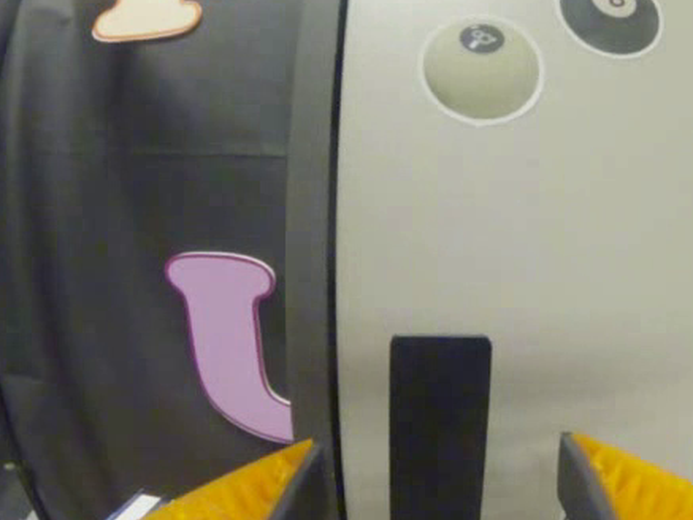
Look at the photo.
nearest pick (the door @ 662,282, pixel 138,43): The door @ 662,282.
farther one between pixel 199,194 and pixel 631,140: Pixel 199,194.
pixel 97,357 observed depth: 69 cm.
depth reading for pixel 216,191: 66 cm.
Euclidean distance pixel 216,191 to the door @ 662,282: 59 cm.
camera depth of pixel 89,319: 69 cm.
dist pixel 97,357 to pixel 631,140: 74 cm.
